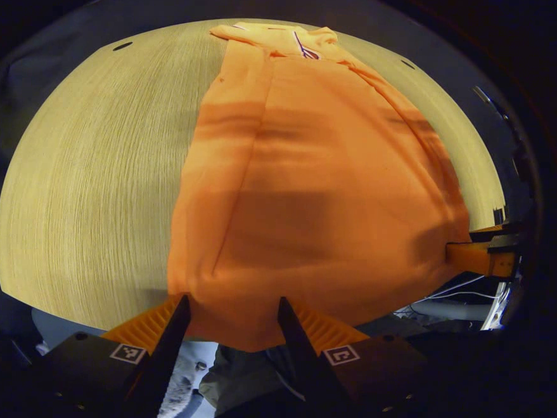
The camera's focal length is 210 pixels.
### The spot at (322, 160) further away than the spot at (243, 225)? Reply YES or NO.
YES

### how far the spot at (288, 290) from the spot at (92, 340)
Estimated: 13.1cm.

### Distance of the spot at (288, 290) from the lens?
The camera is 13.8cm from the spot at (288, 290).

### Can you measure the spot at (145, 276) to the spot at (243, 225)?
Close to 9.3cm.

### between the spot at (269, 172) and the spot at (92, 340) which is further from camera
That would be the spot at (269, 172).

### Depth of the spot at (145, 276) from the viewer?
Its depth is about 12.7cm.

